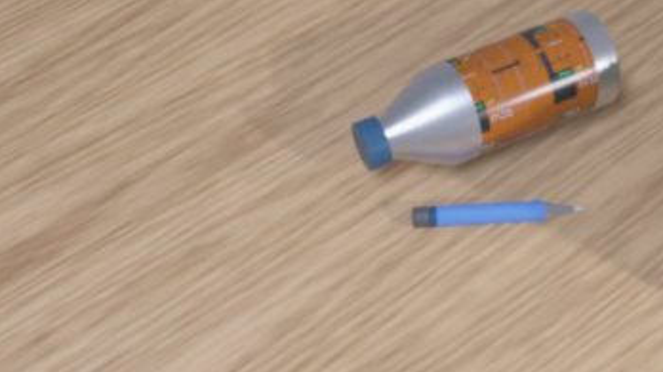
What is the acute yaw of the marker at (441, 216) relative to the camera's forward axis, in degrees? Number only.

87

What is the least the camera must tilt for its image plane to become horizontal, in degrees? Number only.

30

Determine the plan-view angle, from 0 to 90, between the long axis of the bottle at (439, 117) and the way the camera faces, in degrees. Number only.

71

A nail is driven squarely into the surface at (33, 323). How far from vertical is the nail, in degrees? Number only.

0

